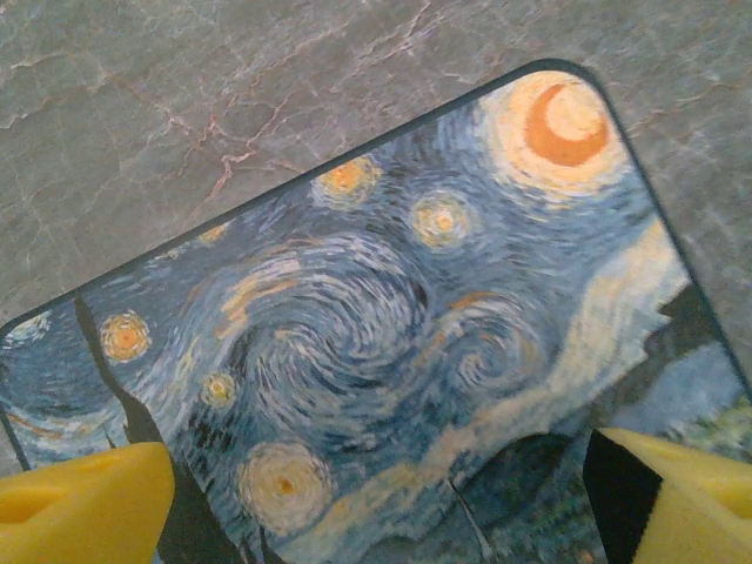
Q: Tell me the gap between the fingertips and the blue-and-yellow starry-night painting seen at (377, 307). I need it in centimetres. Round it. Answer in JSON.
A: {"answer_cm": 3}
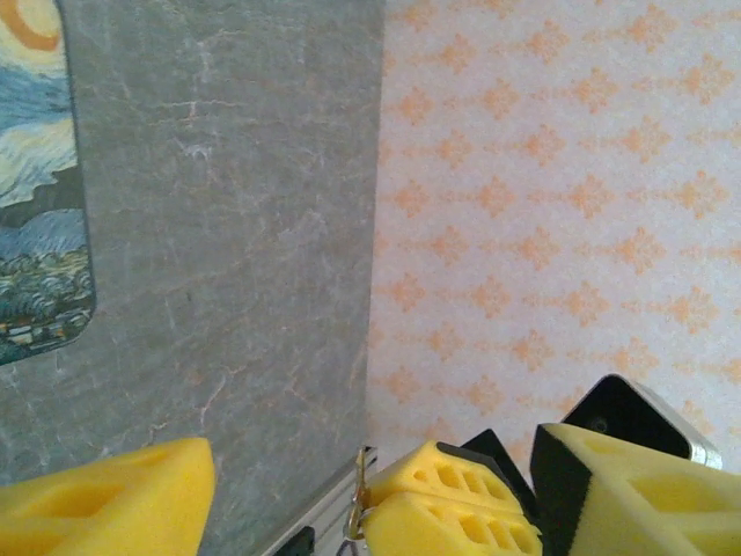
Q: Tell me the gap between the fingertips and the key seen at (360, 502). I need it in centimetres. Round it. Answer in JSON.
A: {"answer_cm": 5}
